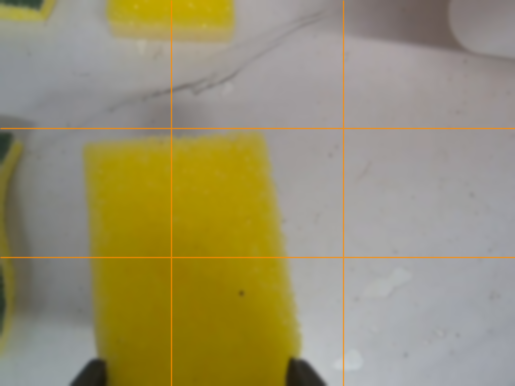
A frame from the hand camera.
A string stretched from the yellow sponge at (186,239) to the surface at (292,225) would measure 4in.
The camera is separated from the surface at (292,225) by 8in.
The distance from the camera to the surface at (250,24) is 8in.
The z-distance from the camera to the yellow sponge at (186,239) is 4in.
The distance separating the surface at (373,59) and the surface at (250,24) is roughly 3in.
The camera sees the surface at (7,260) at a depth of 6in.
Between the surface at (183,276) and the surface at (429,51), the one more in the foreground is the surface at (183,276).
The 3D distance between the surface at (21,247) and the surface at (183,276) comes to 5in.
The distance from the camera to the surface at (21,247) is 6in.
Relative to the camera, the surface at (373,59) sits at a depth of 8in.
